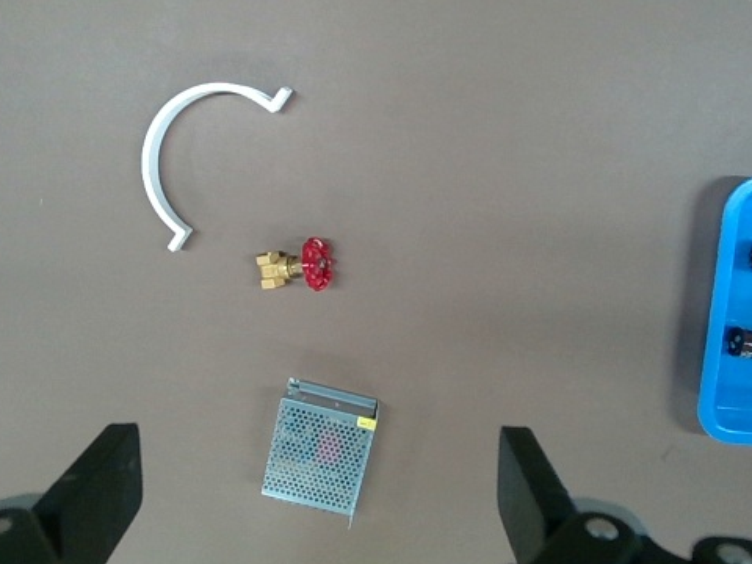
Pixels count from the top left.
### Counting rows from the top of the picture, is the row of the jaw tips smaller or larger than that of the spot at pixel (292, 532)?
The row number is smaller for the jaw tips.

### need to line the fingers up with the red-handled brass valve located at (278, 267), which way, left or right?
Easy: left.

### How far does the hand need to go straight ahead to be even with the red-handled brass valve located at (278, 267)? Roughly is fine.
Around 44 centimeters forward.

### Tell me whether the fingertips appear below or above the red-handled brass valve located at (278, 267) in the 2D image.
In the 2D image, the fingertips are below the red-handled brass valve located at (278, 267).

